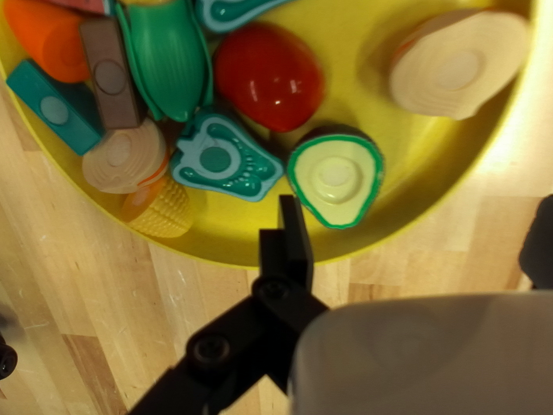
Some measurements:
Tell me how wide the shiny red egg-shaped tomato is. 5.6 centimetres
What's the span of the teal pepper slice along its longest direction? 5.8 centimetres
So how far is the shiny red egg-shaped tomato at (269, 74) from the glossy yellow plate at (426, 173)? 10.3 centimetres
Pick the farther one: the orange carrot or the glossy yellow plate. the glossy yellow plate
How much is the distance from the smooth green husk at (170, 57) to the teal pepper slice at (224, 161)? 5.8 centimetres
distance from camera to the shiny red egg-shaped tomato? 18.9 centimetres
